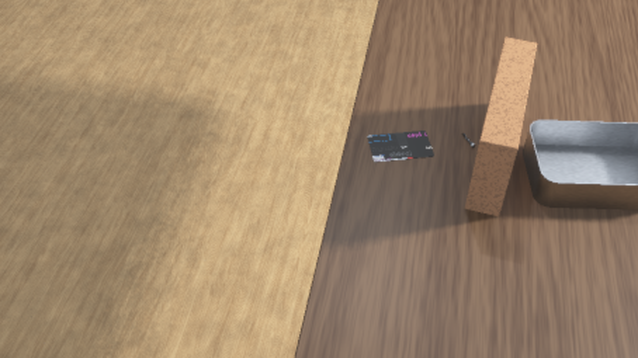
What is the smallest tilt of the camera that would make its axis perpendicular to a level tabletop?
around 44°
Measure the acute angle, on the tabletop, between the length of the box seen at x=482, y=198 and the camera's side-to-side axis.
around 72°
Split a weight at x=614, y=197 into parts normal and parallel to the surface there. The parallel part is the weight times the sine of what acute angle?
around 90°
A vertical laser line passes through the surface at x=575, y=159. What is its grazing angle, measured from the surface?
around 90°
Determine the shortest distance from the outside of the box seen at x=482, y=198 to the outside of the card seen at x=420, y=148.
around 2 in
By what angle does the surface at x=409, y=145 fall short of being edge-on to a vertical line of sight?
around 90°
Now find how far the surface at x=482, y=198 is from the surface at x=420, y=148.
around 5 in
